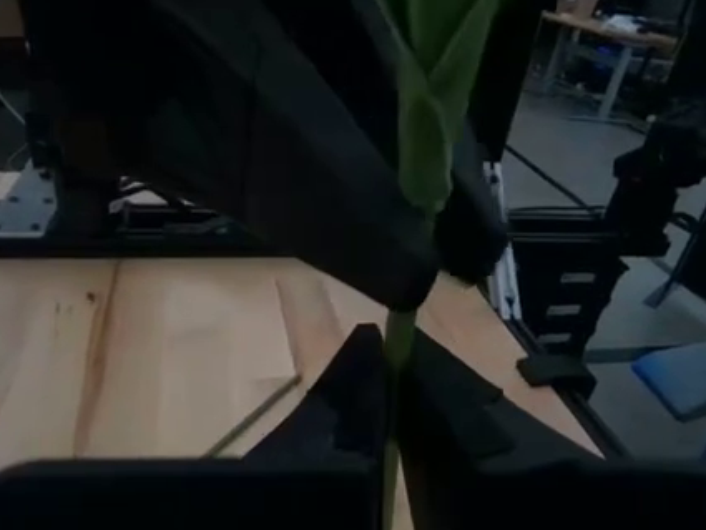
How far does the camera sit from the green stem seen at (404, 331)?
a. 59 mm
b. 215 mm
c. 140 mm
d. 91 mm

d

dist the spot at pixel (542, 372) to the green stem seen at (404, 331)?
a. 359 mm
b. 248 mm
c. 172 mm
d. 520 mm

a

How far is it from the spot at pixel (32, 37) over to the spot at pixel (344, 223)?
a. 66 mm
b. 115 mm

a

